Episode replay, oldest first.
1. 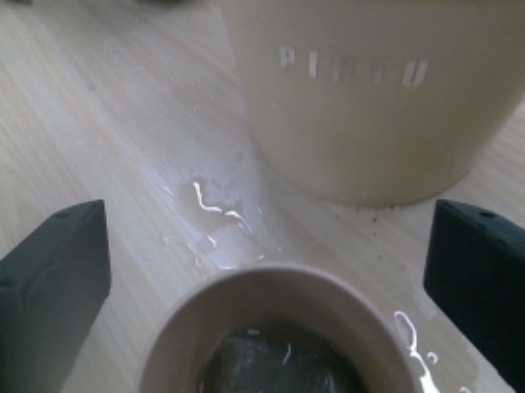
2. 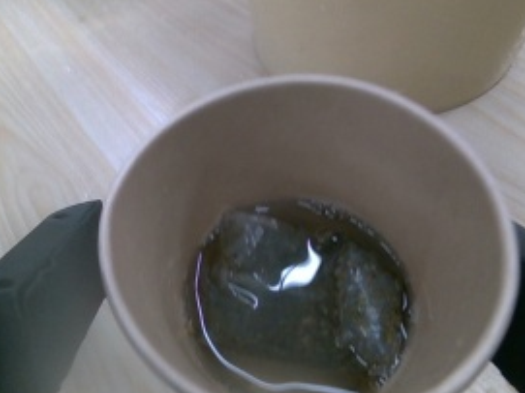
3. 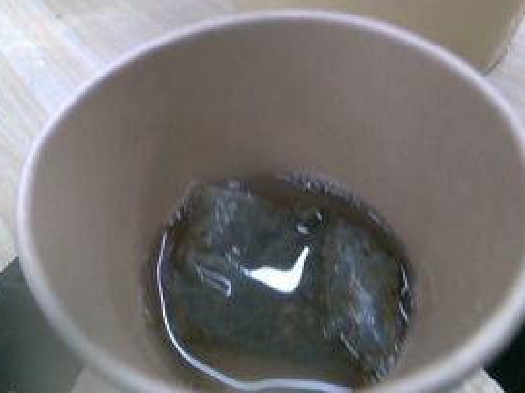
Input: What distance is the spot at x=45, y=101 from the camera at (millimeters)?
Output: 204 millimeters.
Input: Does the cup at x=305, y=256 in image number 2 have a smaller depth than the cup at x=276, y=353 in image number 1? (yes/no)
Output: Yes.
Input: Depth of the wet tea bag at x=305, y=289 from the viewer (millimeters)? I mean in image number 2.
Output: 108 millimeters.
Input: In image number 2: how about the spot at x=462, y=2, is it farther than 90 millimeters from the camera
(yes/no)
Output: Yes.
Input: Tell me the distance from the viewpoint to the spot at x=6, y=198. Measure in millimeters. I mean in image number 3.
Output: 167 millimeters.
